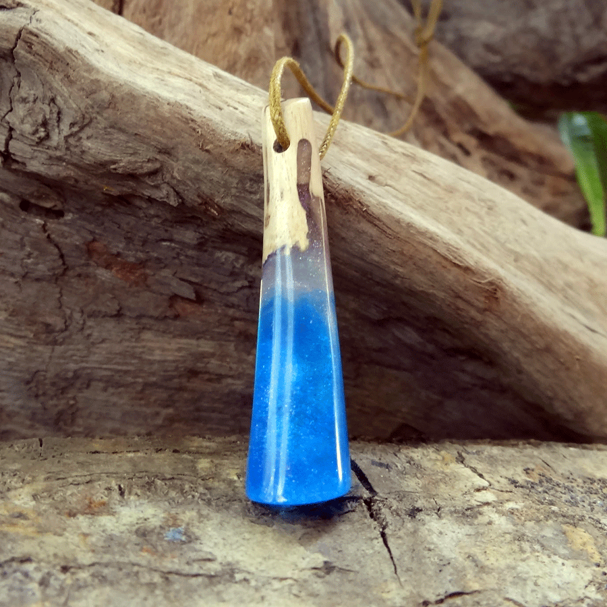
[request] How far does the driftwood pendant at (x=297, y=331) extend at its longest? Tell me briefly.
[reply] Approximately 2.5 inches.
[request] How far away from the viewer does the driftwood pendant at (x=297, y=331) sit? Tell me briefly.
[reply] Close to 4.7 inches.
